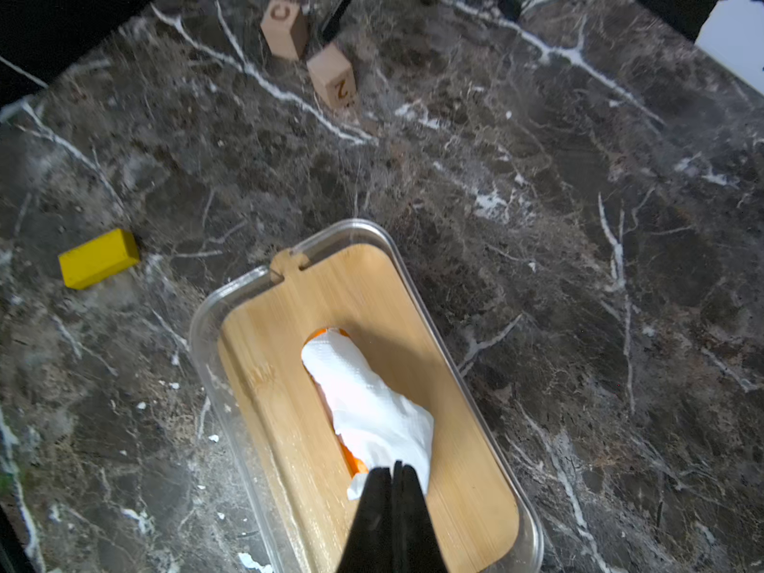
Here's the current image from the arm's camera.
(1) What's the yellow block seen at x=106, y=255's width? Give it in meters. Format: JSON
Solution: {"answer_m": 0.033}
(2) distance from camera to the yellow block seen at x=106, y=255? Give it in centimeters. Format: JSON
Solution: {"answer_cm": 27.9}
